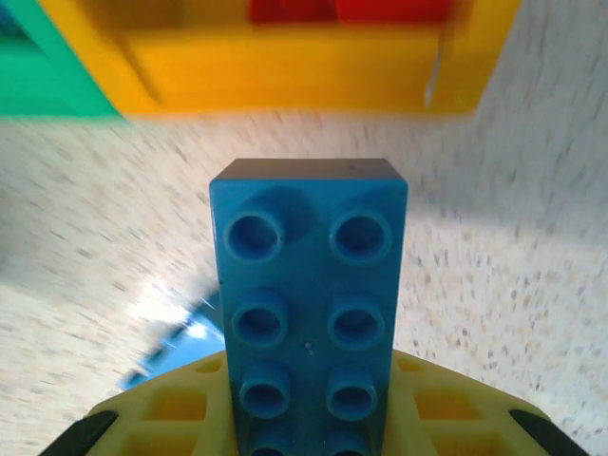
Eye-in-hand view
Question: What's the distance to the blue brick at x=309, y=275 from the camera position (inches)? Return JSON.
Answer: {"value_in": 2.6}

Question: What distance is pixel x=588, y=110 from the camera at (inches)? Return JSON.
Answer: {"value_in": 5.3}

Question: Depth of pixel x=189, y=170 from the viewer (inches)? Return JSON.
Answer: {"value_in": 6.5}

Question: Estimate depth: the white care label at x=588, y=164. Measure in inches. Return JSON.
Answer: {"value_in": null}

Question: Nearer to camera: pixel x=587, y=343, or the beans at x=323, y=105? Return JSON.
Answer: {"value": null}

